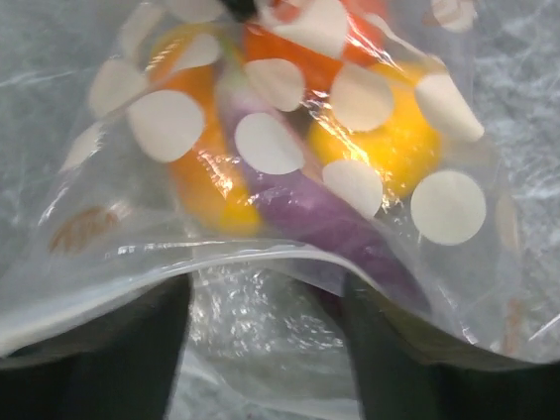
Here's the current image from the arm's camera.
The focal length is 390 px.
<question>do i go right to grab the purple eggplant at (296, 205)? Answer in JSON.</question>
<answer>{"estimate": true}</answer>
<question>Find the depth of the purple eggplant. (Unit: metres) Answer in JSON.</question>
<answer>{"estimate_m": 0.16}</answer>
